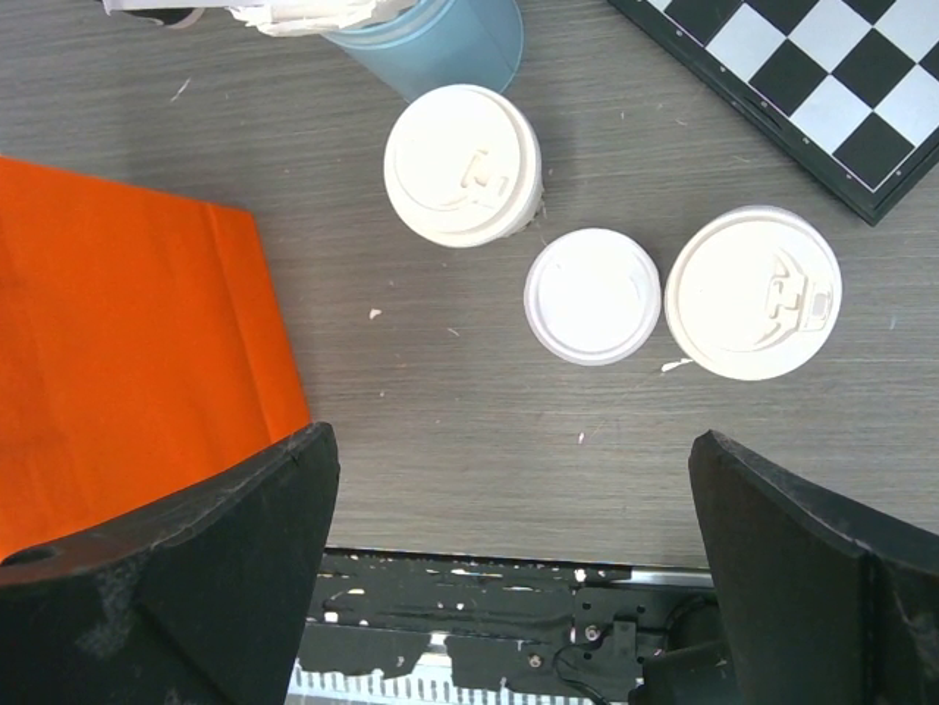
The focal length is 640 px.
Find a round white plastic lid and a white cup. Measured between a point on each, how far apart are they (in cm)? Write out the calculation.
Round white plastic lid: pixel (754, 282), depth: about 32.5 cm
White cup: pixel (461, 147), depth: about 34.9 cm
Gap across the image: about 17.1 cm
Depth gap = 34.9 - 32.5 = 2.4 cm
Total distance = sqrt(gap across the image^2 + depth gap^2) = sqrt(17.1^2 + 2.4^2) = 17.3 cm
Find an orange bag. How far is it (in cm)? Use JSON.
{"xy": [115, 378], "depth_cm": 34.0}
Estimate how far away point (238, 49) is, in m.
0.49
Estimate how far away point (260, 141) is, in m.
0.50
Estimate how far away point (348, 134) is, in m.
0.48
